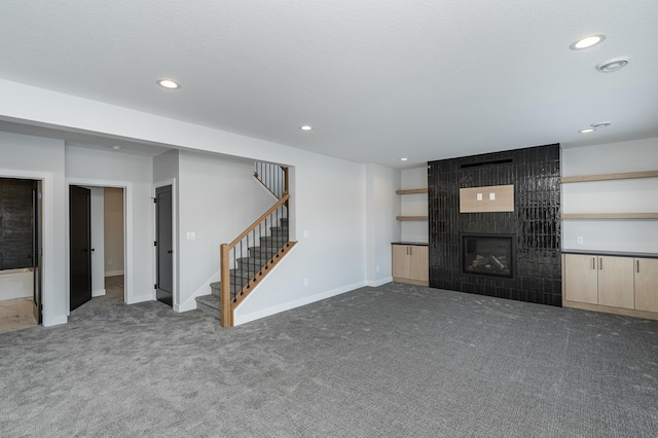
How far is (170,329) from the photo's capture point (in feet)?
13.9

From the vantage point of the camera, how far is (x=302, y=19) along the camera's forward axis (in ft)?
6.21

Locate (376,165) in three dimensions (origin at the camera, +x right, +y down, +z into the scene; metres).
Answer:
(1.03, -1.16, 6.86)

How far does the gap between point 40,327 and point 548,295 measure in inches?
299

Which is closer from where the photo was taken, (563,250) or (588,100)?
(588,100)

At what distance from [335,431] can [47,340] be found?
150 inches

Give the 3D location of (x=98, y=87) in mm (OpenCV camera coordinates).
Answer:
(-2055, -1167, 2842)

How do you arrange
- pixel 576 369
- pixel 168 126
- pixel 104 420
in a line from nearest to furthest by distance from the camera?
1. pixel 104 420
2. pixel 576 369
3. pixel 168 126

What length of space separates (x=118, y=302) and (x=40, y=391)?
320cm

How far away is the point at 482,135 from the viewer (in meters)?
4.54

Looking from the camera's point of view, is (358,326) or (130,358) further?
(358,326)

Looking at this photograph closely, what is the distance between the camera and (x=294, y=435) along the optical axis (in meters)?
2.16

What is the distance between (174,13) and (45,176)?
13.3ft

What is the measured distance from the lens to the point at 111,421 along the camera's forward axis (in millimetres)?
2309

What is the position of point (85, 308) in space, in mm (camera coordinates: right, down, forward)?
(-3997, 1479, 5246)

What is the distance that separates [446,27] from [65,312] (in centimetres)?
575

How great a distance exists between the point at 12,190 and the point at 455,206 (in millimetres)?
8485

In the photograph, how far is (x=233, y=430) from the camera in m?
2.21

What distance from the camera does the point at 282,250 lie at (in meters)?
5.20

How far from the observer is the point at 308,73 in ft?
8.52

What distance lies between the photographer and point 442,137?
463cm

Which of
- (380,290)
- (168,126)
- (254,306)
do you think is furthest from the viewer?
(380,290)

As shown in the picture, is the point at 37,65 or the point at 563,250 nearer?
the point at 37,65
